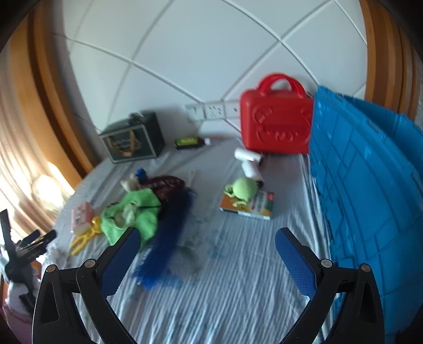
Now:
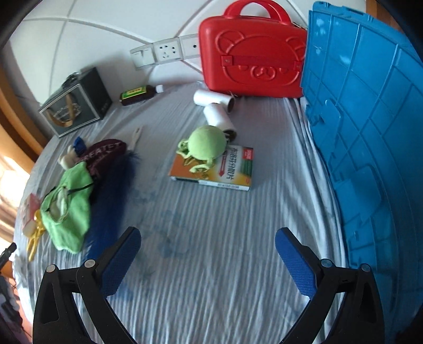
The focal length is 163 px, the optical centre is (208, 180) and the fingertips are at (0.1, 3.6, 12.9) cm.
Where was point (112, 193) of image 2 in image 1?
[175, 214]
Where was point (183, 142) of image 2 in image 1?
[229, 186]
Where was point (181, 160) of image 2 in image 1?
[227, 198]
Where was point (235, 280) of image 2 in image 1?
[257, 274]
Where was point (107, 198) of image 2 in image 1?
[171, 217]
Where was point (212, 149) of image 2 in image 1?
[249, 192]
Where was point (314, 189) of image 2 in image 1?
[313, 219]
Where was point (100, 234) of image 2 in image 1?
[160, 241]
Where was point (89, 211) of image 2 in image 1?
[157, 223]
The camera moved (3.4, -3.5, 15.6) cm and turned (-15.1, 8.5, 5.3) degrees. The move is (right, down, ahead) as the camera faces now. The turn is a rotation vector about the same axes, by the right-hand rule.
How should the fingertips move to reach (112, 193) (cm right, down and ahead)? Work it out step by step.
Match in image 1: (175, 214)
Lens distortion: too large to triangulate
Estimated depth ≈ 27.7 cm
Right of the camera ≈ -18.7 cm
Down from the camera ≈ 2.4 cm
From the fingertips = (right, down, depth) − fingertips = (-18.7, 2.4, 27.7) − (0.1, 3.6, 12.9) = (-18.8, -1.2, 14.8) cm
Between the fingers? no
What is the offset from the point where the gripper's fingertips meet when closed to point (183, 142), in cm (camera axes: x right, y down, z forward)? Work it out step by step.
Match in image 1: (229, 186)
Lens distortion: too large to triangulate
Estimated depth ≈ 30.5 cm
Right of the camera ≈ -4.8 cm
Down from the camera ≈ -7.3 cm
From the fingertips = (right, down, depth) − fingertips = (-4.8, -7.3, 30.5) − (0.1, 3.6, 12.9) = (-4.9, -10.9, 17.6) cm
Between the fingers? no
